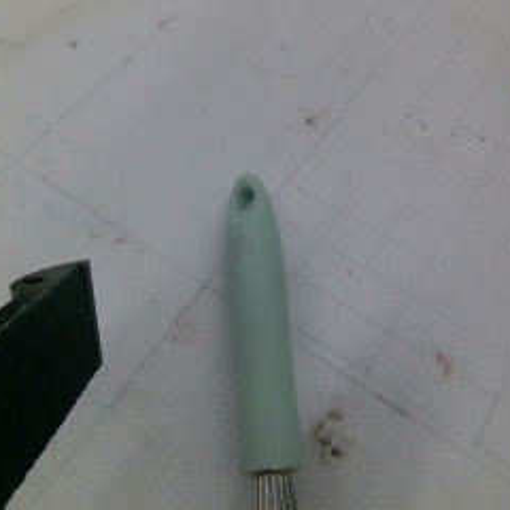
the green handle grasp width: 22mm
the green handle size along longest axis: 125mm
